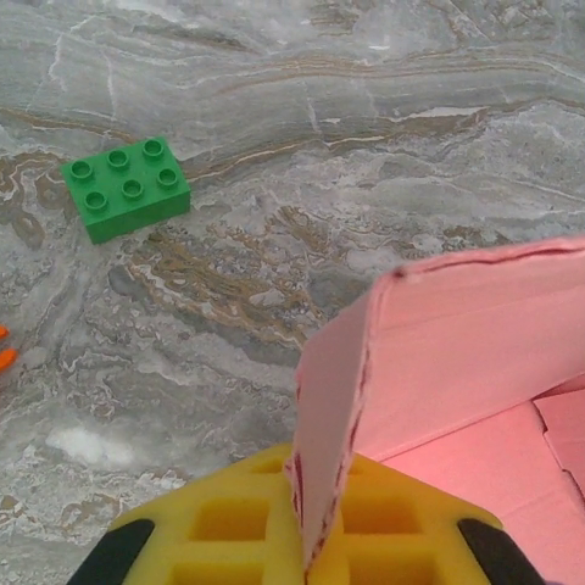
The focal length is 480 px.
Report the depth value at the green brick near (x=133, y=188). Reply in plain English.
The estimated depth of the green brick near (x=133, y=188) from the camera is 20.9 cm.
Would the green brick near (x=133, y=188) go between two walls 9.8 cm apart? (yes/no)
yes
